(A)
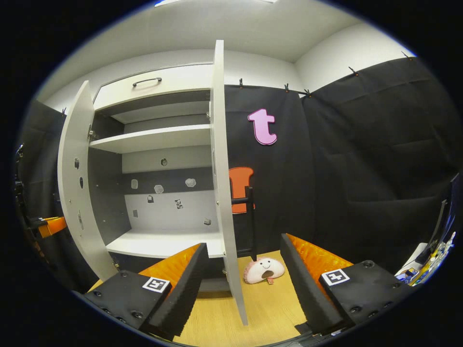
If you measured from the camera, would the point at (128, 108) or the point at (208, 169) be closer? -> point at (128, 108)
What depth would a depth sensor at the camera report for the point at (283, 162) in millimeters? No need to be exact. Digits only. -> 437
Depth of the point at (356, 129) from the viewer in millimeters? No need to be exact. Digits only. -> 300
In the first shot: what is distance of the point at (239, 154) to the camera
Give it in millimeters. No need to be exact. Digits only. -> 411
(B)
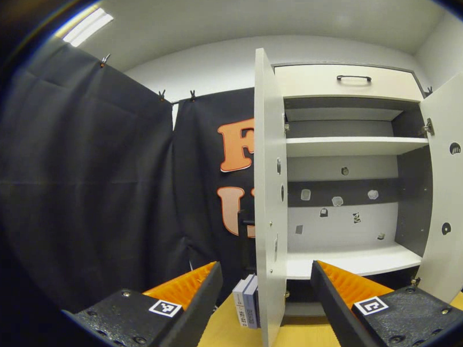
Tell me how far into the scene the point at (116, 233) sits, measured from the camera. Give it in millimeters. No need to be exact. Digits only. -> 713
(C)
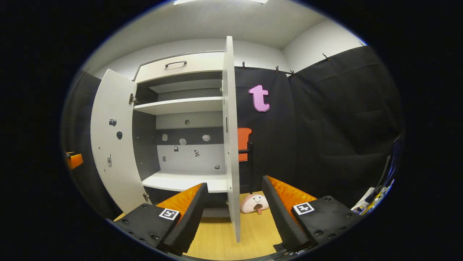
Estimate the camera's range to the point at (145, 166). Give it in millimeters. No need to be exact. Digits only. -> 213
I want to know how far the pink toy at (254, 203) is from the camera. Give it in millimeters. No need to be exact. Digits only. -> 270
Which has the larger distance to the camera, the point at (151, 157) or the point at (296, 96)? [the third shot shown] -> point at (296, 96)
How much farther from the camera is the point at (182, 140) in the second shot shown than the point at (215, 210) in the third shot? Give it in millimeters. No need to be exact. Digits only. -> 686
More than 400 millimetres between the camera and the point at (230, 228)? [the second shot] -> yes
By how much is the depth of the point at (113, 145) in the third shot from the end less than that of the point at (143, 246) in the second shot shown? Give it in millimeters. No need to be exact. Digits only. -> 610
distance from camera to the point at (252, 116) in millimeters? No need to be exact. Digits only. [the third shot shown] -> 431
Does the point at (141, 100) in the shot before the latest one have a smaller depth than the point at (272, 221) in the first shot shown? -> no
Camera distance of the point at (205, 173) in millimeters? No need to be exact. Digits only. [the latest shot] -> 287
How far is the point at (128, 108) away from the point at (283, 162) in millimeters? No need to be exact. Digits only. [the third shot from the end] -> 417
